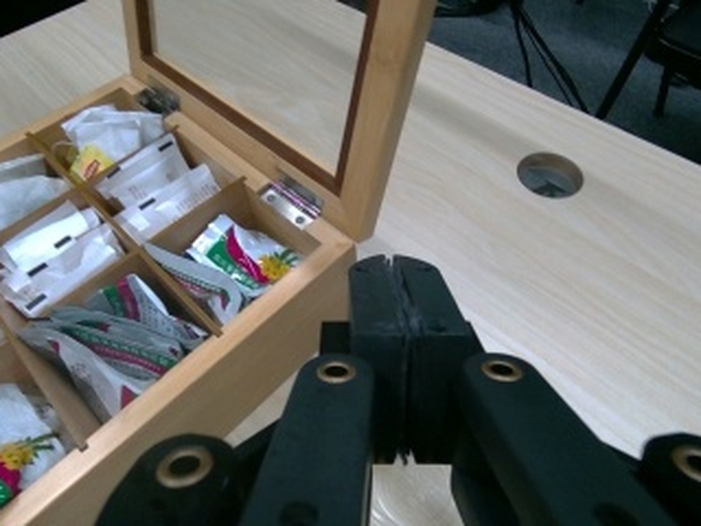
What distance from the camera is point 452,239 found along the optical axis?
338 millimetres

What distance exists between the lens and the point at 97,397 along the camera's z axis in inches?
8.85

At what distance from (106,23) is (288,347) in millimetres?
476

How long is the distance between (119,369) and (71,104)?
20.7cm

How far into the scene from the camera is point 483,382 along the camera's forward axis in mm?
68

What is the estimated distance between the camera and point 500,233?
0.340 meters

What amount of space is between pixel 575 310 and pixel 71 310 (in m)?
0.287

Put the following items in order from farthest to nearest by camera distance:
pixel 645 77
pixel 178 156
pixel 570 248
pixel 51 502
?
pixel 645 77
pixel 570 248
pixel 178 156
pixel 51 502

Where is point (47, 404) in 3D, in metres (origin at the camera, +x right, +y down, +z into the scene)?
(-0.148, 0.069, 0.229)

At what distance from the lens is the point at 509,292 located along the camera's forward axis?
0.312 m

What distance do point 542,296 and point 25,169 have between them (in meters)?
0.343

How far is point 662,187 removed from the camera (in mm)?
359

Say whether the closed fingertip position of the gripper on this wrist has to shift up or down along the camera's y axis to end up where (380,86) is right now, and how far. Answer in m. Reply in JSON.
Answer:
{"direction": "up", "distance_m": 0.080}

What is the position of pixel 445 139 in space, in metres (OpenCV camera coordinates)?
(0.079, -0.103, 0.397)

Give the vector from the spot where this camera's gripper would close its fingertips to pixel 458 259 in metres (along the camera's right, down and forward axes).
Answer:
(0.067, -0.009, 0.216)

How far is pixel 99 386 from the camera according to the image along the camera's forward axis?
221 millimetres

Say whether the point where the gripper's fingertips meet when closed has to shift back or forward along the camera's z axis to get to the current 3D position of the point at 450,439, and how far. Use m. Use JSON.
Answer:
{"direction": "back", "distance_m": 0.032}

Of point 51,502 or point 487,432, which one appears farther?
point 51,502

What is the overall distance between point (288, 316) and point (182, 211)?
10.5 cm

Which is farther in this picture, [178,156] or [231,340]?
[178,156]

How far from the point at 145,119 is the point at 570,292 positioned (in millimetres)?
300

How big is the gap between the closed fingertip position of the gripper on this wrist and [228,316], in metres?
0.136

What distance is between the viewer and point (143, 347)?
8.37 inches

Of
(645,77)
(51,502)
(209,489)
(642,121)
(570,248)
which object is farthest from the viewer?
(645,77)

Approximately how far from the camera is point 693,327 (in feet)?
0.960

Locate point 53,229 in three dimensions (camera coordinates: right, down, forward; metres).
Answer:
(-0.171, -0.020, 0.272)
